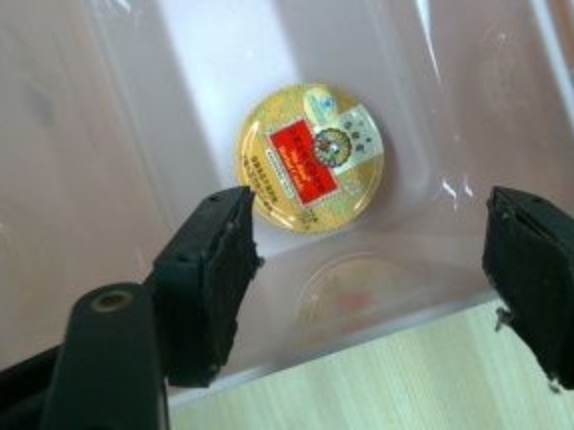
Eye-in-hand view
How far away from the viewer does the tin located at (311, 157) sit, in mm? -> It's about 200 mm away.
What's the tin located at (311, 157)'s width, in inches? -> Around 2.6 in across.
